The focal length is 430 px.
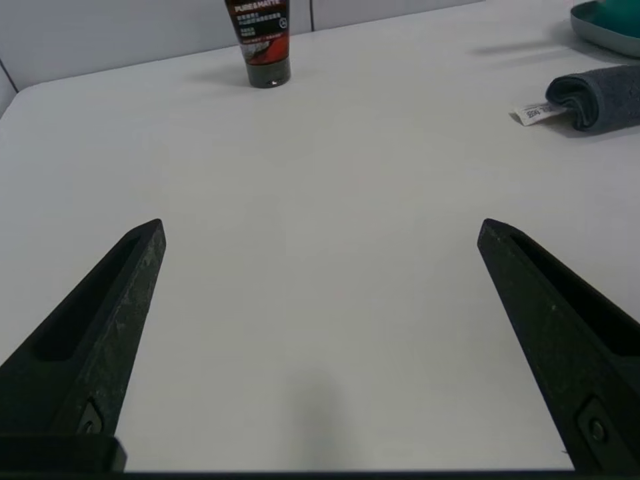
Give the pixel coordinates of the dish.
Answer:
[633,47]

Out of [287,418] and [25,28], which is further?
[25,28]

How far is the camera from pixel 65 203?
1.122 ft

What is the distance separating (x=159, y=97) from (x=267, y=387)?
0.387 meters

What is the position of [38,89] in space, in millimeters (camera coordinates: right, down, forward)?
(-369, -197, 532)

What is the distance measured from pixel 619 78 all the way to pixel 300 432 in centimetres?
34.9

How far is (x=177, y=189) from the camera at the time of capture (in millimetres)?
343

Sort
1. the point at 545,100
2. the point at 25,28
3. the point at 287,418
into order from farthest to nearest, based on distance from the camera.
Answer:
the point at 25,28 → the point at 545,100 → the point at 287,418

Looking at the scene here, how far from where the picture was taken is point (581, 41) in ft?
1.615

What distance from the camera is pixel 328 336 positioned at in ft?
0.767

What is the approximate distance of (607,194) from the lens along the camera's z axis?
30.3 centimetres

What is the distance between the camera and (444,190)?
319mm

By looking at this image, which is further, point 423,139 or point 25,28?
point 25,28

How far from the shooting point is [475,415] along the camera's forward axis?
0.199 m

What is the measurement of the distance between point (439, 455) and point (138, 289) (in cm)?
15.2

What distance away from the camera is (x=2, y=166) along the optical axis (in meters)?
0.394

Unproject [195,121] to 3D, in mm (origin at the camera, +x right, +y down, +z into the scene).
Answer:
(-127, -121, 429)

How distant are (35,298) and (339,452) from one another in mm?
217
